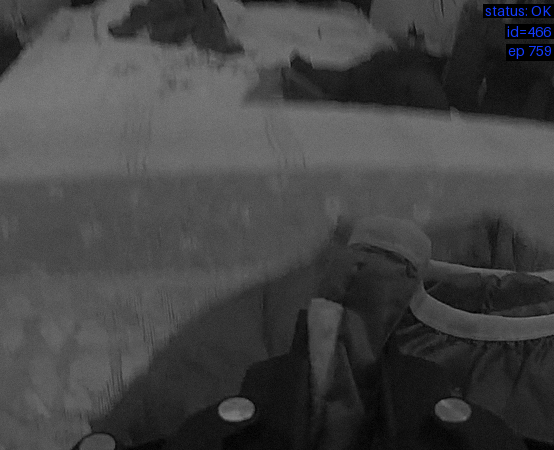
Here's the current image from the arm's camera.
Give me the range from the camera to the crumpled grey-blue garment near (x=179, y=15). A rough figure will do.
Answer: ~196 centimeters
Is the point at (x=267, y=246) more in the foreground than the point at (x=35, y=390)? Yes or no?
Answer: No
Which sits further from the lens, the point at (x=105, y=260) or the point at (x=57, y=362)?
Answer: The point at (x=105, y=260)
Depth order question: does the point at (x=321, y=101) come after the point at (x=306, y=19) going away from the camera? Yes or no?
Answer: No
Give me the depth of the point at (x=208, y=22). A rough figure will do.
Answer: ~200 centimeters
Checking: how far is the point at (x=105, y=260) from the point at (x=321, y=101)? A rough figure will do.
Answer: ~68 centimeters
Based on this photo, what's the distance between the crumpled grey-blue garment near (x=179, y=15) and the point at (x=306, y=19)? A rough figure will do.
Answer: ~69 centimeters
